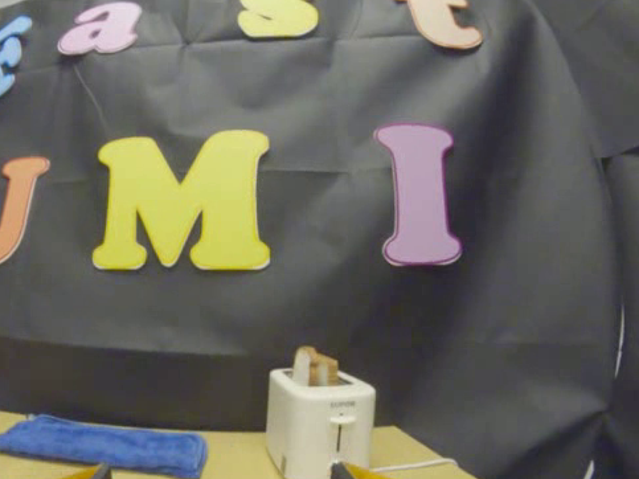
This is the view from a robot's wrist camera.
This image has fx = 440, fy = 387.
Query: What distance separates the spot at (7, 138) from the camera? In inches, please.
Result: Its depth is about 31.3 in.
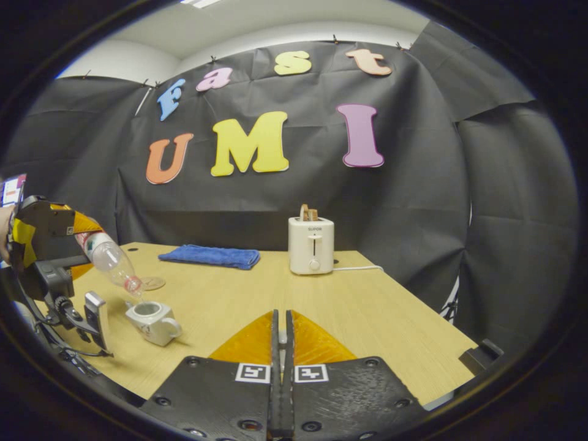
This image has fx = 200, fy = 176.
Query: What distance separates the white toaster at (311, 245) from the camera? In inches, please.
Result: Its depth is about 20.3 in.
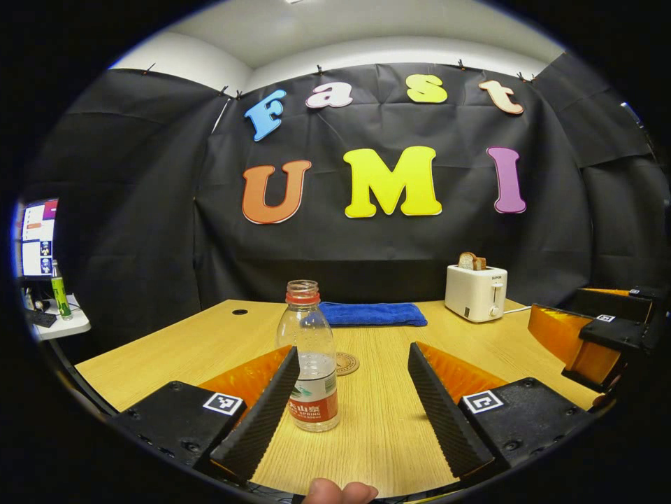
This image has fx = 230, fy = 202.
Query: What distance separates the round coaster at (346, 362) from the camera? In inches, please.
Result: Its depth is about 13.6 in.
